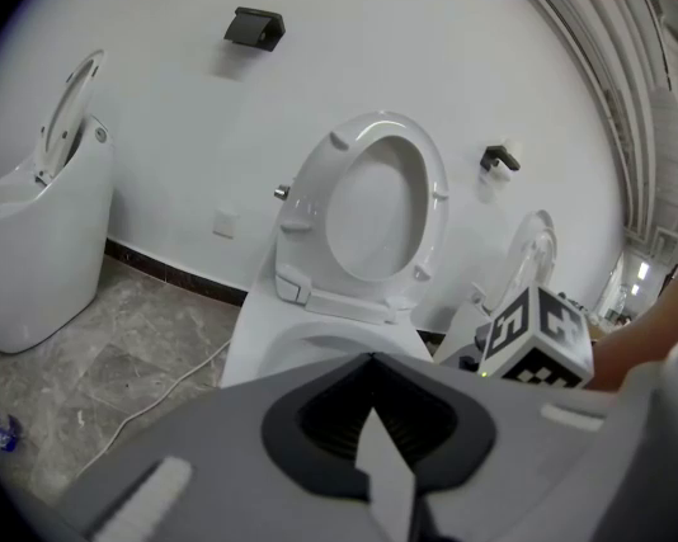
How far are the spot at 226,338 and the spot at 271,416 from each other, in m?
0.758 meters
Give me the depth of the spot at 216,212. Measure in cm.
65.8 centimeters
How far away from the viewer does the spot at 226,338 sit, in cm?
66.5 centimeters
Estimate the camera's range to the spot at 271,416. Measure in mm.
55 millimeters
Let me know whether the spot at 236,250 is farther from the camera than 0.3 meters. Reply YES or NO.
YES
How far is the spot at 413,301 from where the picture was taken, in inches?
16.8 inches
